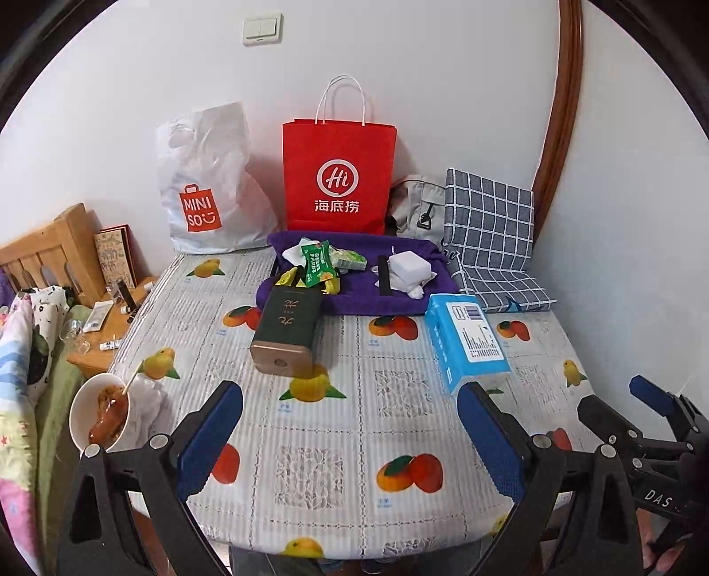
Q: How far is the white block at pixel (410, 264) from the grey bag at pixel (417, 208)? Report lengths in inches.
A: 7.3 inches
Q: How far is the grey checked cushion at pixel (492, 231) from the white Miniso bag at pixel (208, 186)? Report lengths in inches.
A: 23.6 inches
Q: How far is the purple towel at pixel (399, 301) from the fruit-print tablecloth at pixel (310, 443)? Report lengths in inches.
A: 10.2 inches
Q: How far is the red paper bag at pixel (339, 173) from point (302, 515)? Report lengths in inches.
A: 22.6 inches
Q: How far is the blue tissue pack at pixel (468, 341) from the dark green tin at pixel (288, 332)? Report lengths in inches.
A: 9.7 inches
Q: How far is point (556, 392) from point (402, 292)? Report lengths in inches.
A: 13.8 inches
